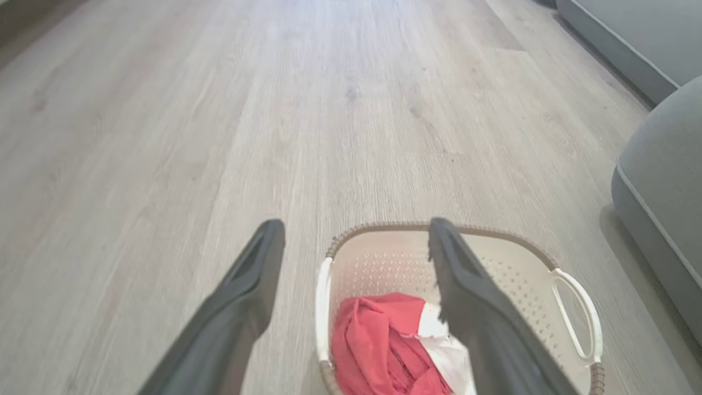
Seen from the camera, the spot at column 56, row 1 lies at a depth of 1.210 meters.
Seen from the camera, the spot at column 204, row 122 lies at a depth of 0.844 meters.
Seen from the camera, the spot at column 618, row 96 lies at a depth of 1.130 meters.
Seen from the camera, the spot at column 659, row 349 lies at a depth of 0.555 meters.
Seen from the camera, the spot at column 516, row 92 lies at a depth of 1.081 meters.
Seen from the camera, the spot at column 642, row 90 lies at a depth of 1.113 meters.
